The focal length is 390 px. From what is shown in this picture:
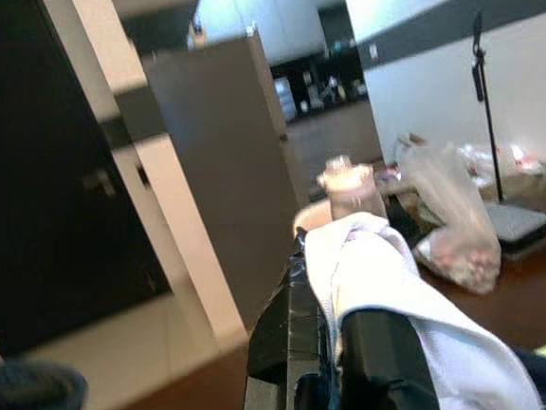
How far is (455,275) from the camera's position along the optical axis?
592 mm

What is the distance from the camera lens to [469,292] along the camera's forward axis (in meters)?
0.58

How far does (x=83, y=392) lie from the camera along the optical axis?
0.49m

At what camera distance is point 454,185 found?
608 millimetres

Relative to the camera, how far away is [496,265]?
1.893ft

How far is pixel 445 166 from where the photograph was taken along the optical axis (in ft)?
2.00

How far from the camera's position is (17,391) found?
1.558ft

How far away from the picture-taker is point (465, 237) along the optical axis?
60.7 cm
